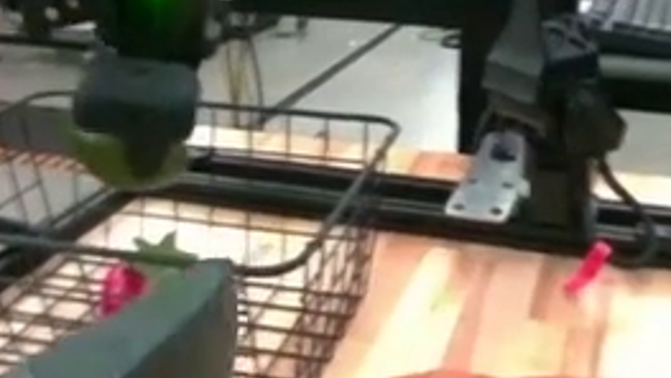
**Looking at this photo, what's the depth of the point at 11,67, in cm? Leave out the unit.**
423.5

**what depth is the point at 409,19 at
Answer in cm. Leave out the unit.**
98.2

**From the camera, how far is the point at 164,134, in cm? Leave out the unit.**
42.4

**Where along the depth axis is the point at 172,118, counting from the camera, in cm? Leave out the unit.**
42.0

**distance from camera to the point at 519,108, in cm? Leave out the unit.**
59.7

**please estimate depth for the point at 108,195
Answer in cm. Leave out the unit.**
71.5

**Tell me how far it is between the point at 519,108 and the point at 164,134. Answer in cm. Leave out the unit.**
28.2

